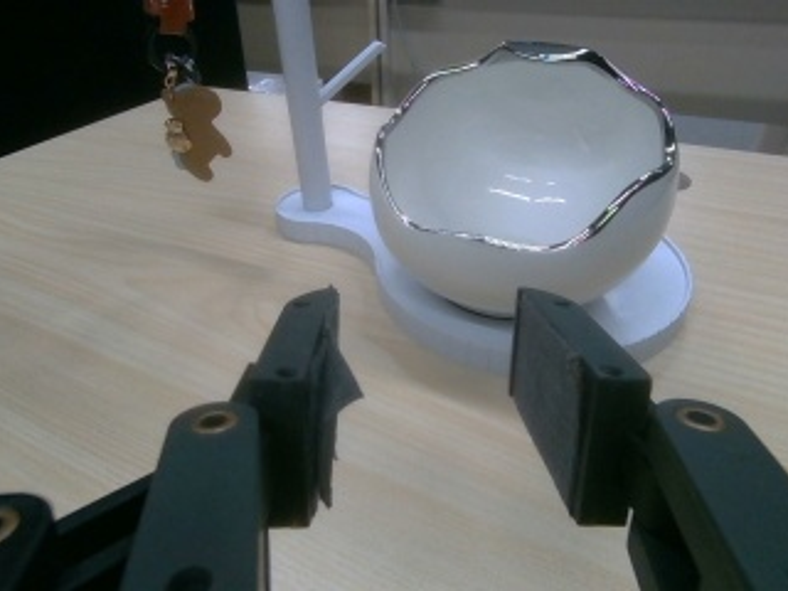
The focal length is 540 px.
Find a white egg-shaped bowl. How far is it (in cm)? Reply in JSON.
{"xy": [525, 158], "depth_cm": 28.3}
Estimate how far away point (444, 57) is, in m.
1.613
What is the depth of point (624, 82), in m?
0.233
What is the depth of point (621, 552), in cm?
17.7
